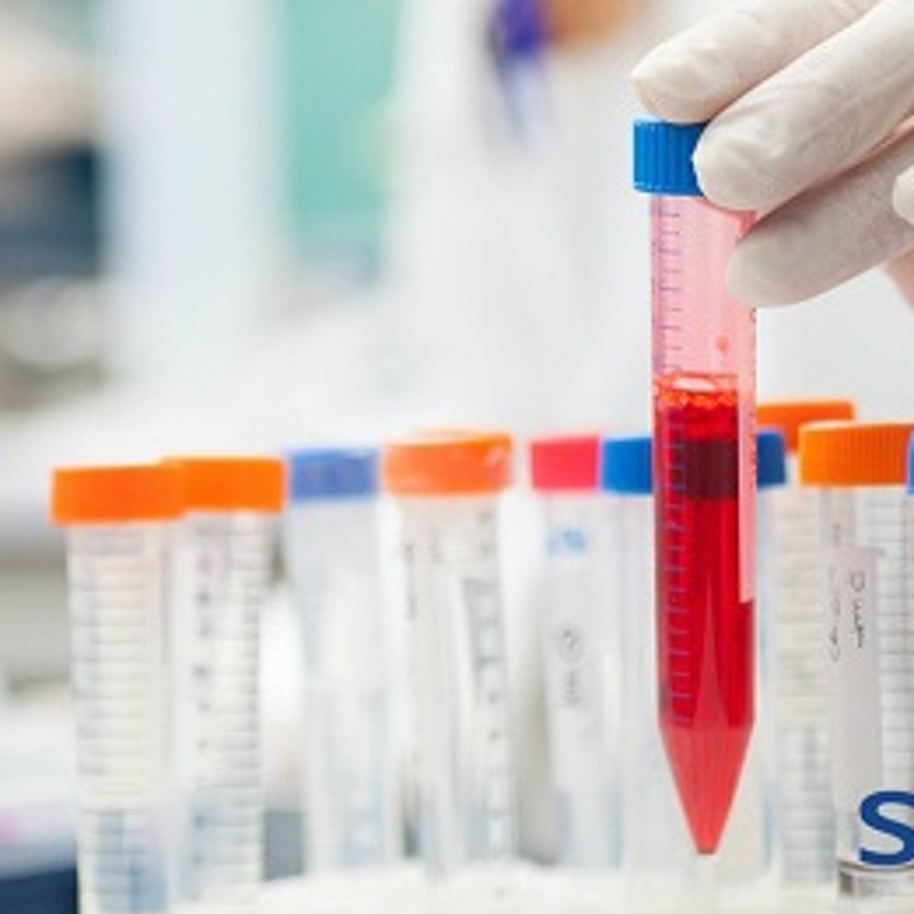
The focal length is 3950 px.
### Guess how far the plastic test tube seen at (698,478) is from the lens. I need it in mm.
The camera is 657 millimeters from the plastic test tube seen at (698,478).

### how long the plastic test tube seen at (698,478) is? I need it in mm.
Roughly 120 millimeters at its longest.

